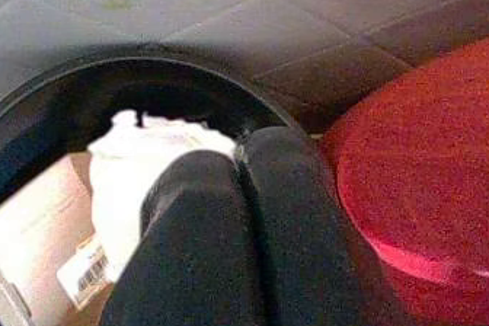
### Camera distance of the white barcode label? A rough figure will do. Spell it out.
Fifty-four centimetres

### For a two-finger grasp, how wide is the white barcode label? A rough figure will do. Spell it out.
Five centimetres

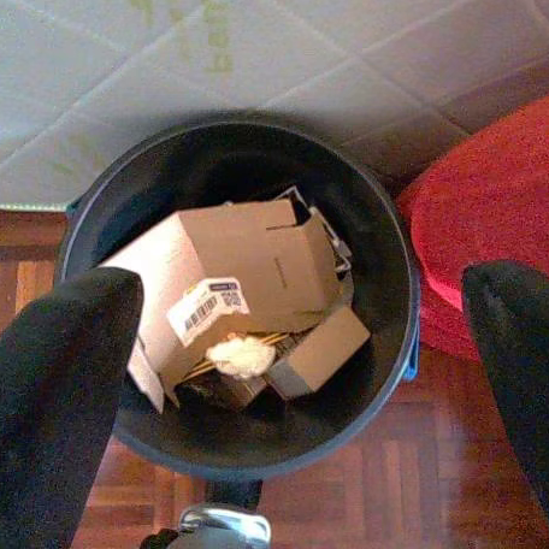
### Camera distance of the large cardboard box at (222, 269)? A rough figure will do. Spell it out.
Fifty-two centimetres

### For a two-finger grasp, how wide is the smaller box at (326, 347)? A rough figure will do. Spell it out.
Four centimetres

